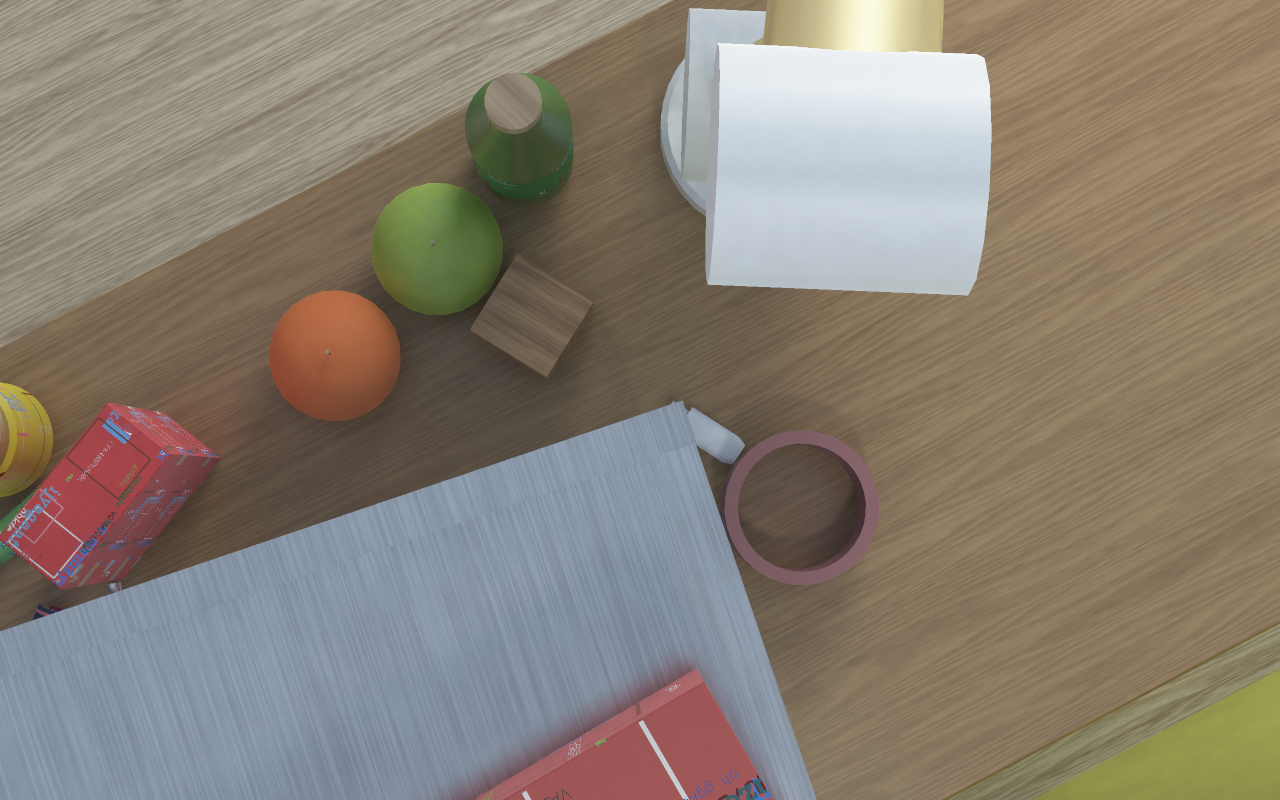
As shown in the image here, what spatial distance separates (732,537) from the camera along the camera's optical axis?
5.026 ft

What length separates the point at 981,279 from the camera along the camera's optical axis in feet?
5.210

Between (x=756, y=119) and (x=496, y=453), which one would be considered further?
(x=496, y=453)

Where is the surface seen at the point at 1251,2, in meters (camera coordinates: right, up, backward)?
(0.377, 0.245, -1.597)

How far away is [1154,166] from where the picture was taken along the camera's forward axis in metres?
1.592

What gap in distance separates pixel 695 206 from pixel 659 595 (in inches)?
24.14

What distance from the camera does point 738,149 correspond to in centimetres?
99.3

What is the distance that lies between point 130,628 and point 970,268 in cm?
35.3

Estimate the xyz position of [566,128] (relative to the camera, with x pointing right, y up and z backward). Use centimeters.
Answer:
(-4.1, 15.1, -144.1)

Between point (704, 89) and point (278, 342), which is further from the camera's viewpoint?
point (278, 342)

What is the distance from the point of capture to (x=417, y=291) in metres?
1.520

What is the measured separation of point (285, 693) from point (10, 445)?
538mm

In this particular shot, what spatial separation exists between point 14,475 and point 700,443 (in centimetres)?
40.6

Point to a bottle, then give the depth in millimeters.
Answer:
[520,138], 1390 millimeters

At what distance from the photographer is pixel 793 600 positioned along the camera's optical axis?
1.579 metres

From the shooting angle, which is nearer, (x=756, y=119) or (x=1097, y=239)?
(x=756, y=119)

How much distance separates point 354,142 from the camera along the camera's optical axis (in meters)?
2.327

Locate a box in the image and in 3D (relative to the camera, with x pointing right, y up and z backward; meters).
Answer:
(109, 497), at (-0.285, -0.052, -1.389)

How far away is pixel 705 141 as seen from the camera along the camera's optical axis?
141.4cm
